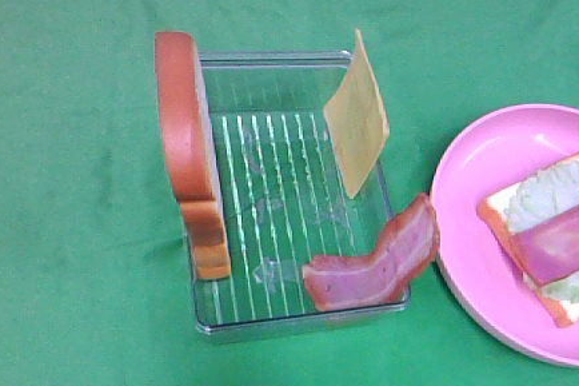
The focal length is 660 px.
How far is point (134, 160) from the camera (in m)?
0.458
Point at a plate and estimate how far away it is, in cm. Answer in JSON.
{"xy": [515, 139], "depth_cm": 52.1}
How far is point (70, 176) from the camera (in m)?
0.444
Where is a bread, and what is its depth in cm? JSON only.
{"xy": [184, 108], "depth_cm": 32.8}
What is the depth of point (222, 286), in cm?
43.7
